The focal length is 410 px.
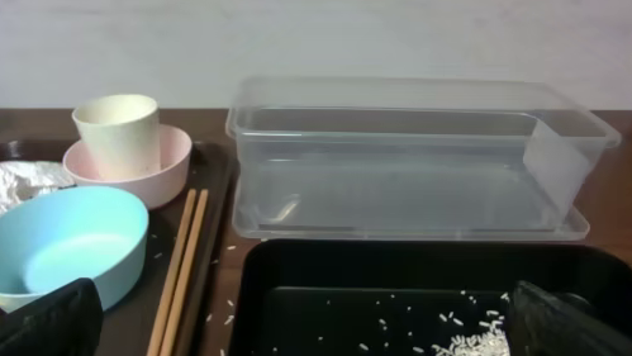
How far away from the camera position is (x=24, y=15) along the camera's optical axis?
52.7 cm

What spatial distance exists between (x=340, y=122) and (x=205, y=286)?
228 millimetres

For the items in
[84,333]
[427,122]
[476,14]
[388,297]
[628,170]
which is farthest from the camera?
[476,14]

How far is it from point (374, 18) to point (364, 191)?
27.6 centimetres

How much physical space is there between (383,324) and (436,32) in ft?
1.426

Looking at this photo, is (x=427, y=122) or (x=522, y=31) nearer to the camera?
(x=427, y=122)

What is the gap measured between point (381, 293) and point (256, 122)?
219 millimetres

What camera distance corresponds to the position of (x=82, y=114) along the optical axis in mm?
373

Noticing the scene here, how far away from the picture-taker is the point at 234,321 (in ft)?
0.821

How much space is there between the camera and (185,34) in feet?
1.821

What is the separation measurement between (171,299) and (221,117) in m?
0.340

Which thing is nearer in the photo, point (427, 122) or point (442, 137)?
point (442, 137)

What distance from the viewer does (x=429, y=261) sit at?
12.25 inches

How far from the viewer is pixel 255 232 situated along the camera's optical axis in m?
0.366

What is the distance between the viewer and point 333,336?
0.284 metres

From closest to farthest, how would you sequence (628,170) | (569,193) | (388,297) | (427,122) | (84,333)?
(84,333)
(388,297)
(569,193)
(427,122)
(628,170)

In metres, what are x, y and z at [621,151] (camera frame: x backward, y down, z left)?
(-0.540, -0.035, -0.392)

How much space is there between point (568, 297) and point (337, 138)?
0.212 metres

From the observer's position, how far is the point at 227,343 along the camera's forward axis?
237 mm

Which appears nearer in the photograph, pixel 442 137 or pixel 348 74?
pixel 442 137

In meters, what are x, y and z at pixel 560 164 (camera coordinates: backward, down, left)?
(-0.391, -0.013, -0.228)

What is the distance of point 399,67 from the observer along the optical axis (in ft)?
1.968

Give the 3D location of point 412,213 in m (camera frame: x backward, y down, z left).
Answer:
(-0.394, 0.033, -0.091)
